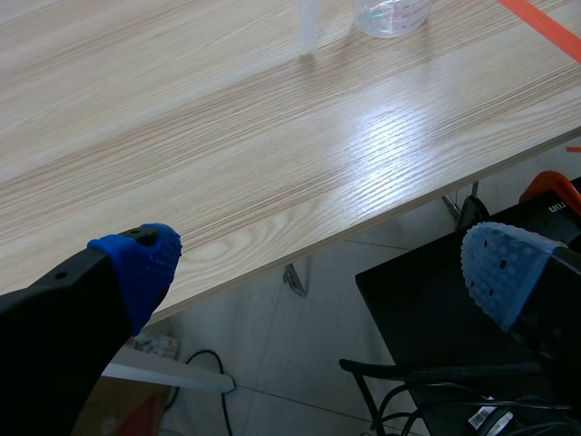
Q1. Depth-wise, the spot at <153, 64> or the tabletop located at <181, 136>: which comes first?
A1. tabletop located at <181, 136>

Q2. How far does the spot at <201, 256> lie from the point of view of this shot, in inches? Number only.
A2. 11.0

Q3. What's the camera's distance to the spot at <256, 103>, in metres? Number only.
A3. 0.345

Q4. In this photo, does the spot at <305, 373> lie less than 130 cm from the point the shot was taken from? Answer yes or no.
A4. yes

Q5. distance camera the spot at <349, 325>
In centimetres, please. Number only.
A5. 95.0

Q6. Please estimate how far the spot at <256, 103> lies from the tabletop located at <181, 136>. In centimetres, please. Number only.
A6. 8.0

